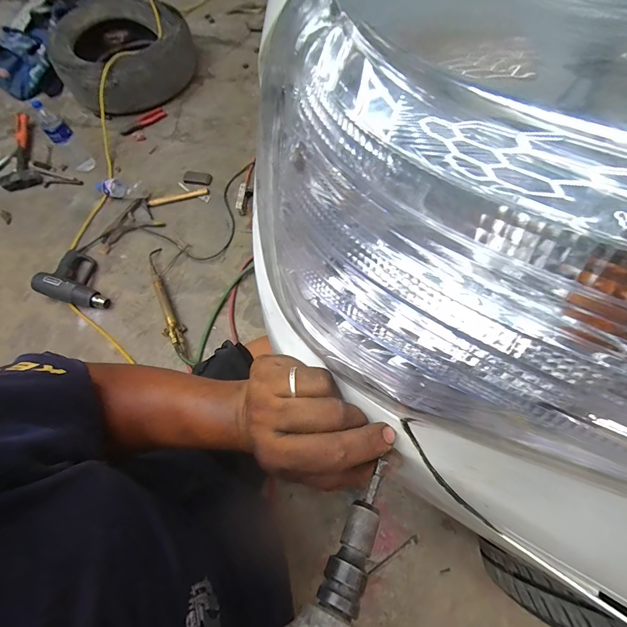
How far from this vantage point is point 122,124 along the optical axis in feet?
4.254

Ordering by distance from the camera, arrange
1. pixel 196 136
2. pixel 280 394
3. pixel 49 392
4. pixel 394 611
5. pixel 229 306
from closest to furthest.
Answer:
pixel 280 394 → pixel 49 392 → pixel 394 611 → pixel 229 306 → pixel 196 136

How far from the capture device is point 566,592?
0.395 m

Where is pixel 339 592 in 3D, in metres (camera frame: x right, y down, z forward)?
(0.013, 0.140, 0.165)

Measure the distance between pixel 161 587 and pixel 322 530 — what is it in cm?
69.1

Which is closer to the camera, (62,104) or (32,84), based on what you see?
(62,104)

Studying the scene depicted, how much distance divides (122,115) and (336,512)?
5.259 feet

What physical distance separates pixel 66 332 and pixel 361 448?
1.122 m

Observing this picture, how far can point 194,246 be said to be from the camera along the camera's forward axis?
1.073 m

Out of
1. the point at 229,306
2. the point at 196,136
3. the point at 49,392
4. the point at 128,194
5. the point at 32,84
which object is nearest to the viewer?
the point at 49,392

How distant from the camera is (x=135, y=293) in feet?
3.384

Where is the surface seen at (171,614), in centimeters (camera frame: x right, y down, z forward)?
(-8.8, 18.6, 20.3)

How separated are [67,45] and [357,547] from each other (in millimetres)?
2063

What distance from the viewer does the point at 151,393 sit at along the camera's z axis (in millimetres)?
314

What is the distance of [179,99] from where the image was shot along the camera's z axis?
4.652ft

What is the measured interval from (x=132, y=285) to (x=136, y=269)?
0.053 meters

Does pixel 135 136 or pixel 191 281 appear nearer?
pixel 191 281

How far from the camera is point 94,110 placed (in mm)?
1427

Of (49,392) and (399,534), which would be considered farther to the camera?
(399,534)

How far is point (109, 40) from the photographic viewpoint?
152.1 cm

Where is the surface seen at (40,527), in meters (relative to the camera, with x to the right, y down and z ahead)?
(-0.133, 0.105, 0.161)

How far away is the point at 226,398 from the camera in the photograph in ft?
0.985

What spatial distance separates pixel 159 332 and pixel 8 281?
1.763ft
